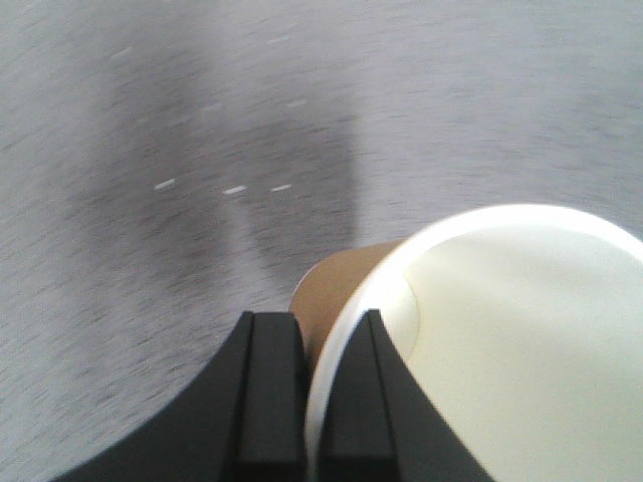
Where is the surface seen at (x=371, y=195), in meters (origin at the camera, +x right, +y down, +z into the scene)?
(0.041, -0.016, 0.318)

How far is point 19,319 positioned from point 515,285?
0.252 m

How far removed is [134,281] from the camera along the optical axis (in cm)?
28.1

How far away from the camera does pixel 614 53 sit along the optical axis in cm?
37.4

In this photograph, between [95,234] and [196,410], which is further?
[95,234]

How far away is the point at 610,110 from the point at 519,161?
8.5 centimetres

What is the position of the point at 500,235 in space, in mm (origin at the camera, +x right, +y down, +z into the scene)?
(47, 4, 121)

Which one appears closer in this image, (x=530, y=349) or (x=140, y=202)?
(x=530, y=349)

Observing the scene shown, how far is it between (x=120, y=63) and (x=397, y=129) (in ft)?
0.598

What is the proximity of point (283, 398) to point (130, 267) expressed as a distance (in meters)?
0.224

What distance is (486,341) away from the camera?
16.1 centimetres

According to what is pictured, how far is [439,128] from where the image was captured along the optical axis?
13.29 inches

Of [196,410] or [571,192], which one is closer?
[196,410]

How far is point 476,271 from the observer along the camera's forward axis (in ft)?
0.497

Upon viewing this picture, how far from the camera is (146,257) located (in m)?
0.284

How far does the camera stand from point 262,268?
0.972 feet

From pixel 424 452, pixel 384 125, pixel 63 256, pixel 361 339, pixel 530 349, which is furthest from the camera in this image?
pixel 384 125

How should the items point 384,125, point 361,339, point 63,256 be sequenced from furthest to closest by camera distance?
point 384,125 → point 63,256 → point 361,339

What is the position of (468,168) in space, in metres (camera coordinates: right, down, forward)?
(0.108, -0.035, 0.333)

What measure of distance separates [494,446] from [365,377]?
0.276 ft

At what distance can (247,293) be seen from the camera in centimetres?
29.1

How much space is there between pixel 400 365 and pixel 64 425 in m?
0.240

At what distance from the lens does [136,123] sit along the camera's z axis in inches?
11.86
